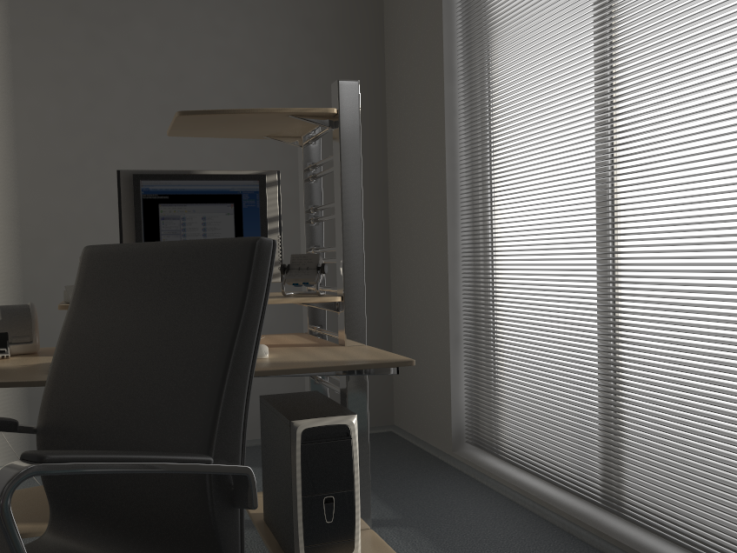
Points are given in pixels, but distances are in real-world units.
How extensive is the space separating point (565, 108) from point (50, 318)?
105 inches

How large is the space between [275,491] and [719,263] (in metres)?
1.47

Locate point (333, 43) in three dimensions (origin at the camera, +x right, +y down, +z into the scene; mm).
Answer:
(-196, -1304, 4348)

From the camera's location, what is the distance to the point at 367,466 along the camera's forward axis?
2.46m

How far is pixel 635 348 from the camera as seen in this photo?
8.25ft

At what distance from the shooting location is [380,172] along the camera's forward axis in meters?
4.45

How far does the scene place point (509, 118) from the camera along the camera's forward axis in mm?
3292

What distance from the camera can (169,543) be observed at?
4.12ft

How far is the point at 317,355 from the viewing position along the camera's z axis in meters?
2.22

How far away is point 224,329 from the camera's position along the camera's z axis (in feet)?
4.03

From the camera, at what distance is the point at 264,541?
2.39 meters

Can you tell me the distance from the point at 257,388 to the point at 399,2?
88.1 inches

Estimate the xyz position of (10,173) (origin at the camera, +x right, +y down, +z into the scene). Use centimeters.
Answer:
(-175, -50, 383)

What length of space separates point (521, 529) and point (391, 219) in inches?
82.8

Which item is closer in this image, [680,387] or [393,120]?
[680,387]

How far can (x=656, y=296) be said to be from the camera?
7.88 feet

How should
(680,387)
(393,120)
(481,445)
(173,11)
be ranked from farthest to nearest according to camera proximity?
(393,120), (173,11), (481,445), (680,387)

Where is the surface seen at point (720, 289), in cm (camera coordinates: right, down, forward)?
(106, 4, 230)

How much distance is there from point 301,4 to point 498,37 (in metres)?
1.39

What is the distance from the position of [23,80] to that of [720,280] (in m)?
3.30

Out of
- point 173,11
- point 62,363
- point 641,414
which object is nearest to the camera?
point 62,363

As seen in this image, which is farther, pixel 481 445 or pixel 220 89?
pixel 220 89

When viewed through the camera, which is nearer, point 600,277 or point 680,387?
point 680,387
